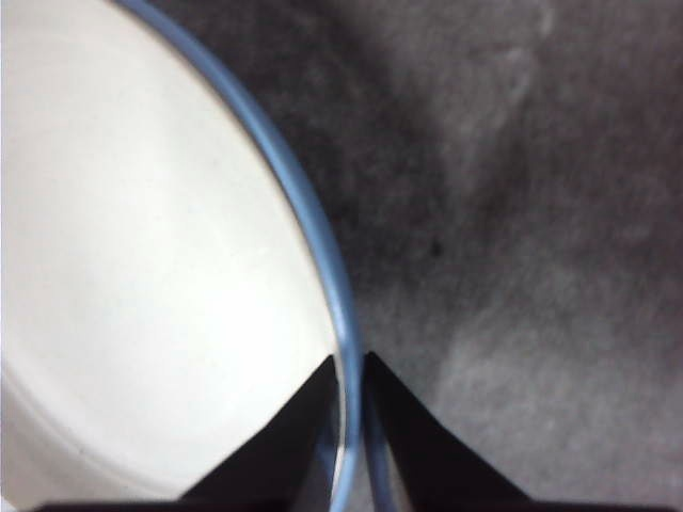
Looking at the white plate near 160,267 and the surface at 528,320, the camera sits closer to the surface at 528,320.
From where the picture was taken, the surface at 78,463 is about 202 mm away.
The surface at 189,328 and the white plate near 160,267 sit about 23 mm from each other.
Out of the surface at 112,237 and the surface at 377,142, the one further from the camera is the surface at 112,237.
The actual distance between the surface at 330,242 and the surface at 112,237 is close to 92 mm.
The real-world distance between the surface at 377,142 and the surface at 78,463 is approximately 185 mm.
